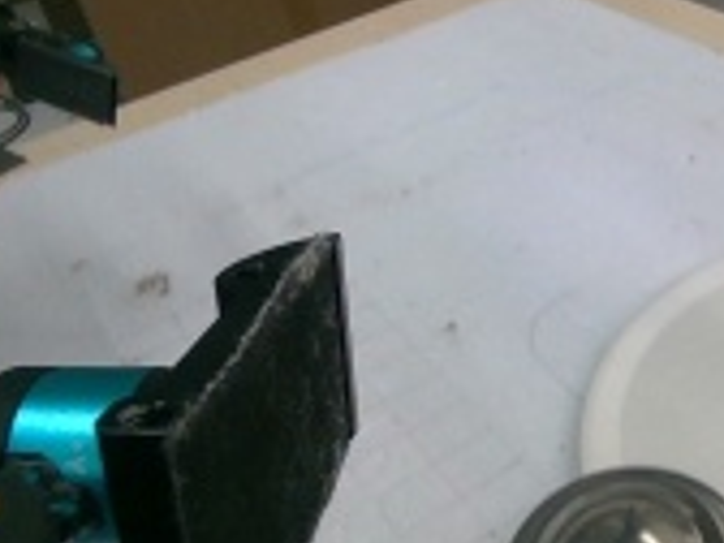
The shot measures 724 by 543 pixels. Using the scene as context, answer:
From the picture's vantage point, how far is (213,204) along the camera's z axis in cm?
51.9

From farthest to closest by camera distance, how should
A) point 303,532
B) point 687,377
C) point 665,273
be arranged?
point 665,273, point 687,377, point 303,532

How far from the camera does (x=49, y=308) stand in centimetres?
47.8

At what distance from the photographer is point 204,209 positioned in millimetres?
518

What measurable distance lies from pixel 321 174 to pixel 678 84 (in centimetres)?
20.4

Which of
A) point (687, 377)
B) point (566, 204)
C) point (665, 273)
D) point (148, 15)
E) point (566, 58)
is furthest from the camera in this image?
point (148, 15)

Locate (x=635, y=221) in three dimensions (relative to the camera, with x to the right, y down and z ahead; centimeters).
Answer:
(12.3, -2.2, 40.9)

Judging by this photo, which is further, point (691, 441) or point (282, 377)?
point (691, 441)

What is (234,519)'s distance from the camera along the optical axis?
0.258ft

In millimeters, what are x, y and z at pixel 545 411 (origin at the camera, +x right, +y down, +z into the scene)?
(66, 50, 332)

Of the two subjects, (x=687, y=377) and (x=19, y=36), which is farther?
(x=19, y=36)

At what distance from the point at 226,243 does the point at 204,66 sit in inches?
62.81

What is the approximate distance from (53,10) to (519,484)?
244.4 cm

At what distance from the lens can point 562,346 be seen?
357 mm

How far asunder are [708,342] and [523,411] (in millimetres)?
71

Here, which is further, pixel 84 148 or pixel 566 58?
pixel 84 148

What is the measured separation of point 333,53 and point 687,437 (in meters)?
0.475

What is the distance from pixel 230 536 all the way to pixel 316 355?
2.4 cm

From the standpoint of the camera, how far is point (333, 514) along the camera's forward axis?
32.4 cm

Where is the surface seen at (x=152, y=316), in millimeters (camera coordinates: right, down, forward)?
(-89, 20, 449)

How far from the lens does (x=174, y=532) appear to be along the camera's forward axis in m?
0.071

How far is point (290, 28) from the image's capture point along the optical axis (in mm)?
2028

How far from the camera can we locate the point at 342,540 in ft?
1.031
